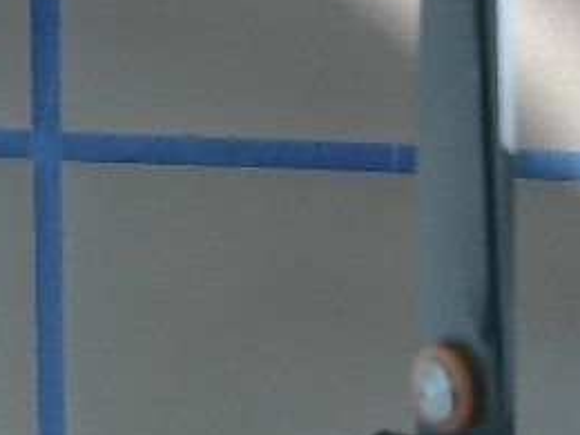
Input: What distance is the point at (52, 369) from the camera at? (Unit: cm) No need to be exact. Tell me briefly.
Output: About 38 cm from the camera.
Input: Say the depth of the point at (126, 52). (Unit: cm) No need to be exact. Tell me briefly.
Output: About 35 cm from the camera.
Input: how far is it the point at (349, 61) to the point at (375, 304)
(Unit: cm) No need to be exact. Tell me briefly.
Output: Looks like 8 cm.
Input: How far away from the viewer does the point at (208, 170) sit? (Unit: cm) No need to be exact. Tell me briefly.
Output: The depth is 35 cm.
